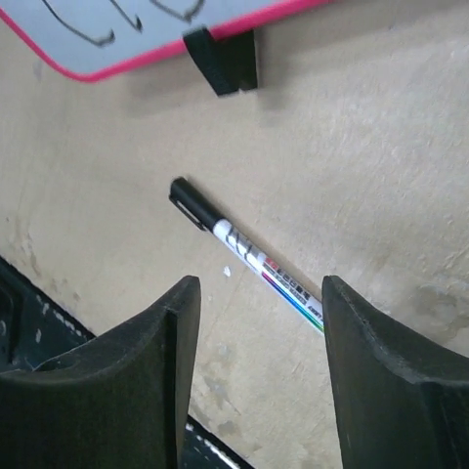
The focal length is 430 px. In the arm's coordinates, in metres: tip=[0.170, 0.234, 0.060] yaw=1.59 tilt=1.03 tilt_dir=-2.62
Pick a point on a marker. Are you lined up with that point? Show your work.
Marker: pixel (192, 204)
Spot straight below the gripper: (336, 271)
Error right in the image ≈ -0.083 m
Error up in the image ≈ 0.032 m
Image right, in the arm's axes = (cos(yaw), sin(yaw)) = (cos(1.59), sin(1.59)) = (-0.019, 1.000)
Image up, in the arm's axes = (-sin(yaw), cos(yaw)) = (-1.000, -0.019)
Move = error right × image right + error up × image up = -0.083 × (-0.019, 1.000) + 0.032 × (-1.000, -0.019) = (-0.030, -0.084) m
New position = tip + move = (0.170, 0.234) + (-0.030, -0.084) = (0.140, 0.150) m
Length of the move = √((-0.030)² + (-0.084)²) = 0.089 m
Lined up (within 0.02 m)? 0.089 ≥ 0.02, so no
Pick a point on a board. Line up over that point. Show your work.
Board: pixel (98, 38)
Spot straight below the gripper: (336, 271)
Error right in the image ≈ -0.108 m
Error up in the image ≈ 0.115 m
Image right, in the arm's axes = (cos(yaw), sin(yaw)) = (cos(1.59), sin(1.59)) = (-0.019, 1.000)
Image up, in the arm's axes = (-sin(yaw), cos(yaw)) = (-1.000, -0.019)
Move = error right × image right + error up × image up = -0.108 × (-0.019, 1.000) + 0.115 × (-1.000, -0.019) = (-0.113, -0.110) m
New position = tip + move = (0.170, 0.234) + (-0.113, -0.110) = (0.057, 0.124) m
Length of the move = √((-0.113)² + (-0.110)²) = 0.158 m
Lined up before the move (within 0.02 m)? 0.158 ≥ 0.02, so no
